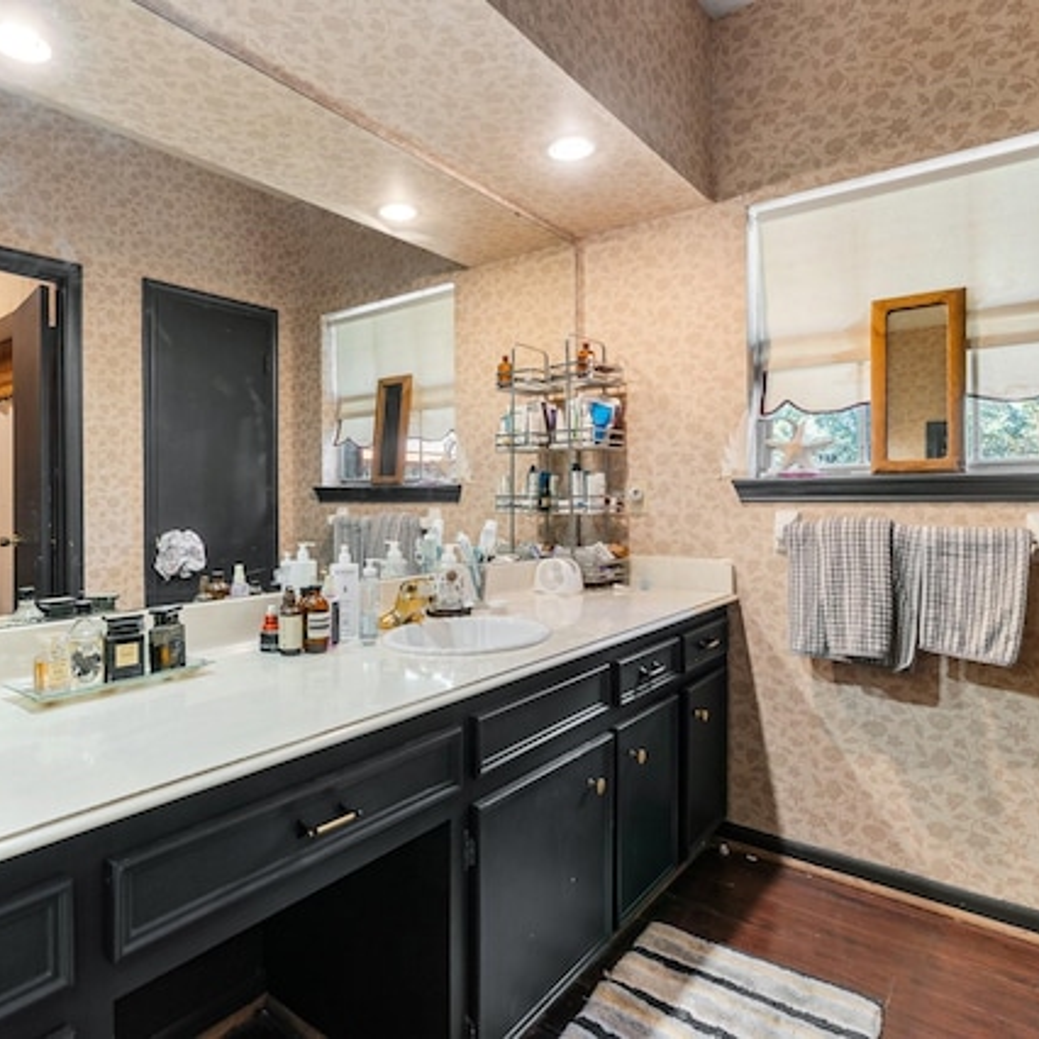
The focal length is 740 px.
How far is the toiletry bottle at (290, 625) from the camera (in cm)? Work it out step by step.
Endpoints: (290, 588), (290, 655)
Real size ≈ 14.5 cm
Size in pixels = 655 − 588 = 67 px
Depth = focal length × real size / size in pixels = 740 × 14.5 / 67 = 160.1 cm
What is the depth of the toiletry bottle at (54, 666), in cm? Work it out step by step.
Endpoints: (50, 634), (52, 691)
Real size ≈ 9.8 cm
Size in pixels = √((52 − 50)² + (691 − 634)²) = 57 px
Depth = focal length × real size / size in pixels = 740 × 9.8 / 57 = 127.2 cm
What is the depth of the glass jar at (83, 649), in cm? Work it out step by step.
Endpoints: (84, 611), (87, 686)
Real size ≈ 13.3 cm
Size in pixels = √((87 − 84)² + (686 − 611)²) = 75 px
Depth = focal length × real size / size in pixels = 740 × 13.3 / 75 = 131.2 cm
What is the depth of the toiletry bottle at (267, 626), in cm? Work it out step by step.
Endpoints: (269, 605), (269, 653)
Real size ≈ 10.2 cm
Size in pixels = 653 − 605 = 48 px
Depth = focal length × real size / size in pixels = 740 × 10.2 / 48 = 157.2 cm
